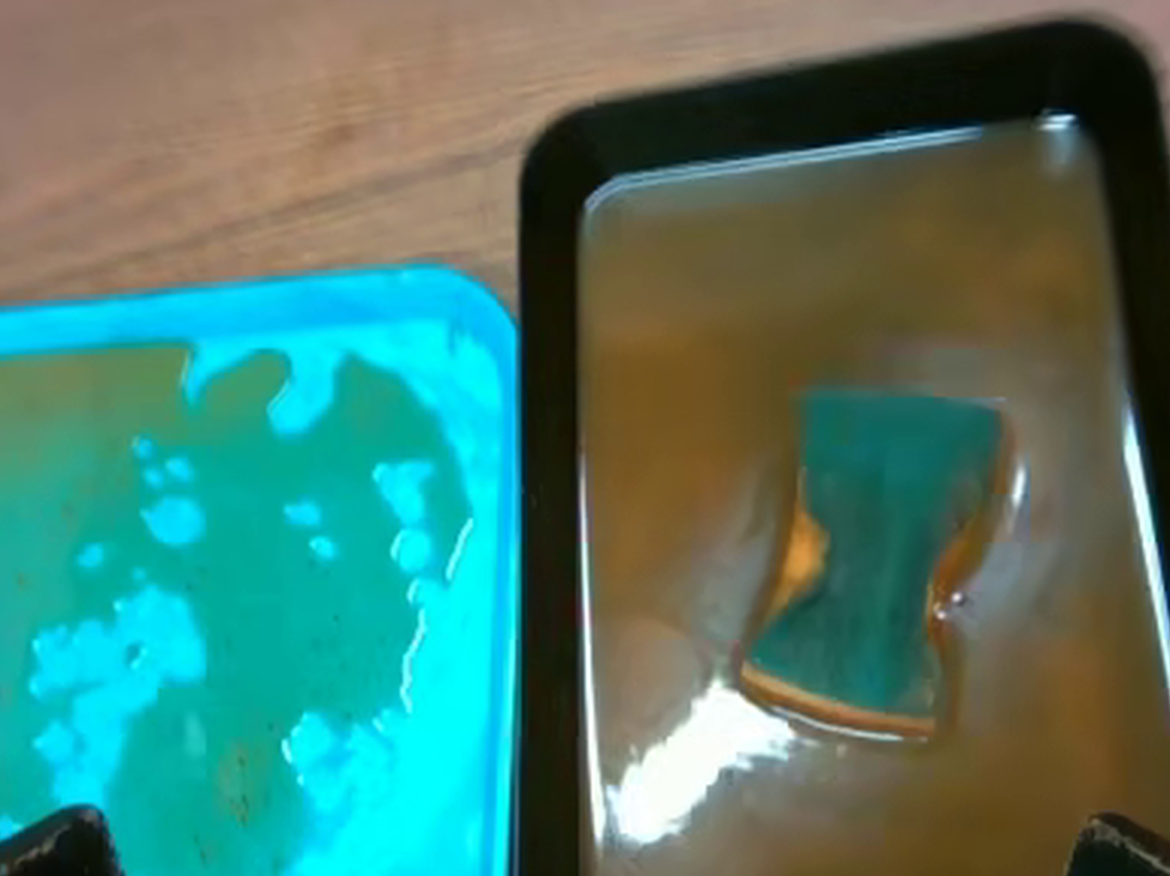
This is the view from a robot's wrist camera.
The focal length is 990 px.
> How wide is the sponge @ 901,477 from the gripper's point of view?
5.4 centimeters
